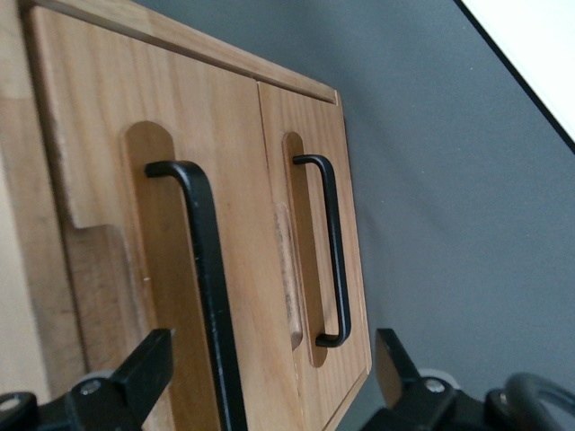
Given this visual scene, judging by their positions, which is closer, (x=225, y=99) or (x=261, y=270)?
(x=225, y=99)

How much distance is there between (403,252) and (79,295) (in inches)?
12.93

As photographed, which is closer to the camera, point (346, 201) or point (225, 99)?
point (225, 99)

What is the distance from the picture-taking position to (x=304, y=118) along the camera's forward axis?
12.03 inches

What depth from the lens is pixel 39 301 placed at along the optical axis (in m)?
0.126

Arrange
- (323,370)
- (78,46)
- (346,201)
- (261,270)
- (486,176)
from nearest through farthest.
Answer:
(78,46), (261,270), (323,370), (486,176), (346,201)

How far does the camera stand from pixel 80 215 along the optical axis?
139 mm

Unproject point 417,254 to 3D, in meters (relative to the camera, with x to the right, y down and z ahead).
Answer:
(0.139, 0.043, 0.382)

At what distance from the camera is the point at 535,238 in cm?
32.4

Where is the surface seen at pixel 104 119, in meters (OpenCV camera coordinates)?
(-0.082, -0.042, 0.150)

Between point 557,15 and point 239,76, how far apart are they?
277mm

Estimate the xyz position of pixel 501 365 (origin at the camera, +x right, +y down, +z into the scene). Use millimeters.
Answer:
(218, 155, 355)

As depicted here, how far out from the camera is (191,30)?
19.5 centimetres

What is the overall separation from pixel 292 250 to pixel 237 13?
0.345 meters

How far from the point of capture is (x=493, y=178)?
334 mm

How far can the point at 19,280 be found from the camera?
12.2 centimetres

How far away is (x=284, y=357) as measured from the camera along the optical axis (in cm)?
25.9

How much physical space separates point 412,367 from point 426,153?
0.975 feet

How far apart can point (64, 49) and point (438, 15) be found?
0.334m

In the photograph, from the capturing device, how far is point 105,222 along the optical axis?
148mm

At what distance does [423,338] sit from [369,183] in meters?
0.187

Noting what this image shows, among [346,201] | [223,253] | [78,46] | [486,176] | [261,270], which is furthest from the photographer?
[346,201]
